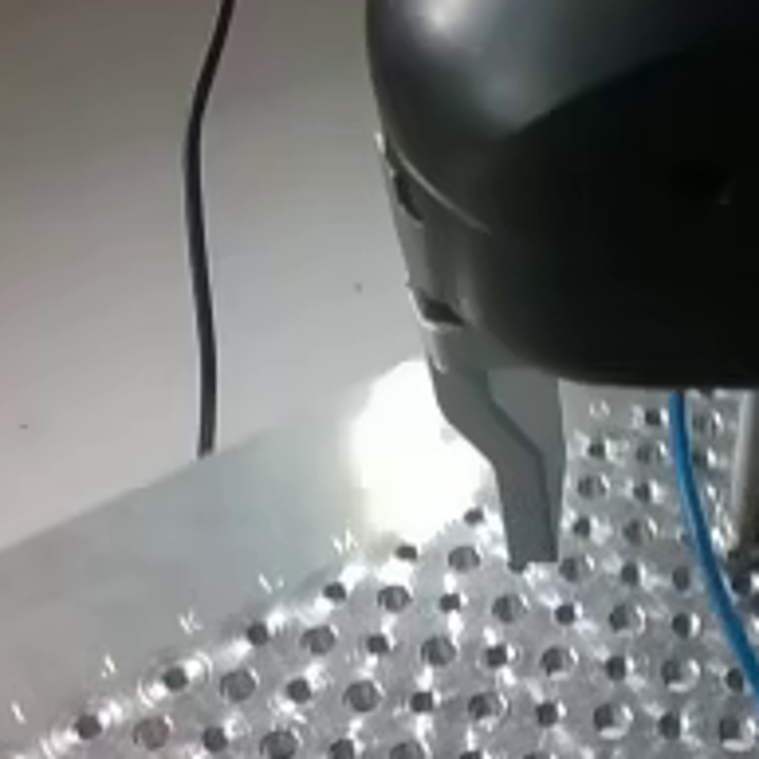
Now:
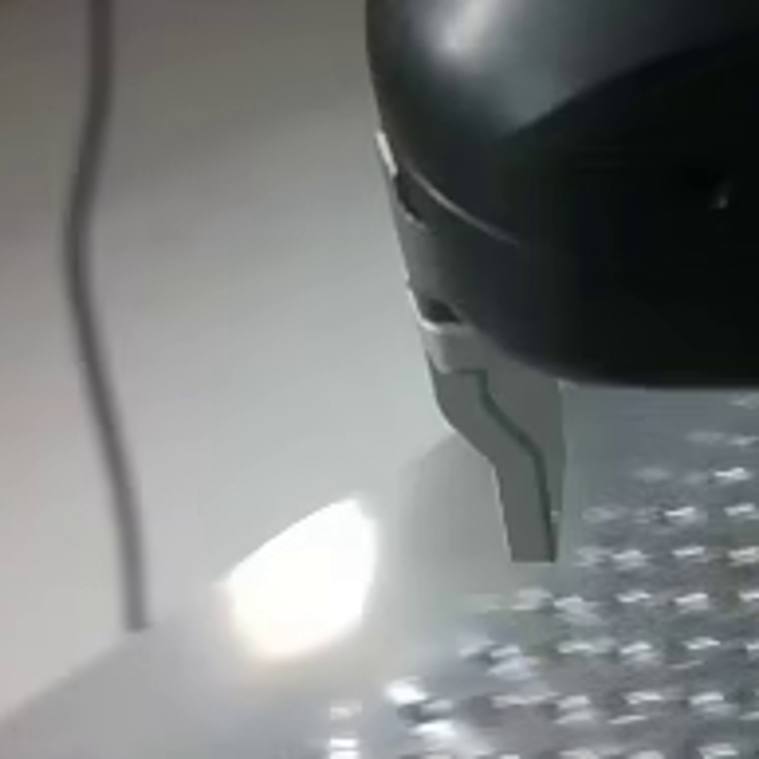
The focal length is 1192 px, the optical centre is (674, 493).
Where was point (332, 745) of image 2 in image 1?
[335, 569]
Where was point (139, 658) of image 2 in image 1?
[195, 482]
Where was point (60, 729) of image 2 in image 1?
[125, 529]
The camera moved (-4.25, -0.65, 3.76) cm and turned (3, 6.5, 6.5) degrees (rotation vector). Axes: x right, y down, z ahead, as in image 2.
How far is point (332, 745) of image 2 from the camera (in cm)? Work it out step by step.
Match in image 1: (335, 569)
Lens distortion: small
With the camera's turn undone = (335, 569) rotated by (-3, -6.5, -6.5) degrees = (196, 684)
Parallax in x = 196 - 332 = -136 px
Pixels from centre = 196 - 674 = -478 px
Depth = (focal length * move right - pixels from centre * move ahead) / parallax = (1192 * (-4.25) - (-478) * 3.76) / (-136) = (-5066 - (-1797.28)) / (-136) = -3268.72 / (-136) = 24.0 cm
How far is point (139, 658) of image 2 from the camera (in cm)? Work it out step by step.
Match in image 1: (195, 482)
Lens distortion: small
With the camera's turn undone = (195, 482) rotated by (-3, -6.5, -6.5) degrees = (34, 611)
Parallax in x = 34 - 139 = -105 px
Pixels from centre = 34 - 674 = -640 px
Depth = (focal length * move right - pixels from centre * move ahead) / parallax = (1192 * (-4.25) - (-640) * 3.76) / (-105) = (-5066 - (-2406.4)) / (-105) = -2659.6 / (-105) = 25.3 cm
